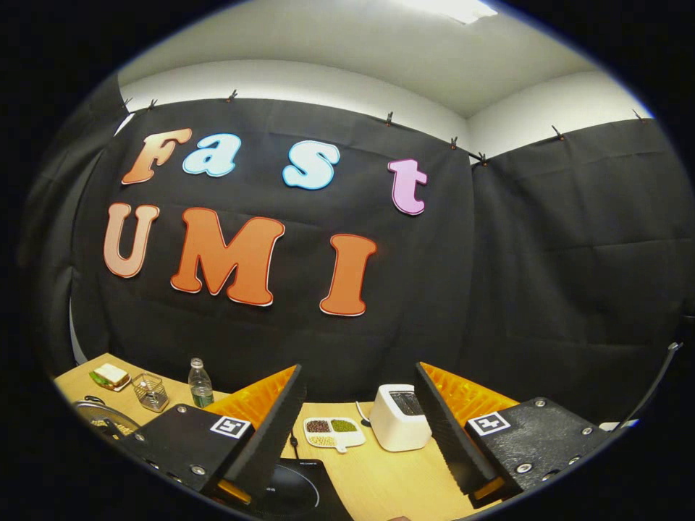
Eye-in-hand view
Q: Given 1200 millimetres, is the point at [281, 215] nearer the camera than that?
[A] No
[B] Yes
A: B
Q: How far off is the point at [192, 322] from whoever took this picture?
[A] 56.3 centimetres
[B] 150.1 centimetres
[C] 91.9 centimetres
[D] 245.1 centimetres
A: A
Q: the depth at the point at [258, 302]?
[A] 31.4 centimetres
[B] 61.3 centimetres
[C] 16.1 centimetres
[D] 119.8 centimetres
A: B
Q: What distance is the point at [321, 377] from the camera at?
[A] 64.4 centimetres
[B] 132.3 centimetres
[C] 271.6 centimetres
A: A
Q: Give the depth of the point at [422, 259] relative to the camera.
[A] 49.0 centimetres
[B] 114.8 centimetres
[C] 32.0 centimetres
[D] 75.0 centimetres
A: D
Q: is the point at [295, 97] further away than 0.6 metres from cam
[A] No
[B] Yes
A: B
